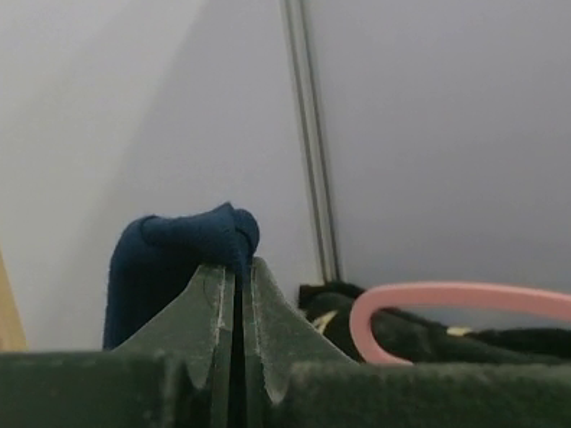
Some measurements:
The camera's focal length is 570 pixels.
the spot at pixel (13, 245) depth (from camera) ... 21.9 inches
the spot at pixel (570, 149) z-depth ... 25.4 inches
line length the spot at pixel (384, 136) to the spot at pixel (570, 149) ... 9.2 inches
the spot at pixel (542, 13) depth value ... 24.4 inches
the spot at pixel (542, 13) / the spot at pixel (134, 101) distance ... 18.2 inches
dist the spot at pixel (512, 245) to the spot at pixel (13, 245) ... 22.9 inches
the spot at pixel (512, 245) distance from viewpoint ... 28.3 inches
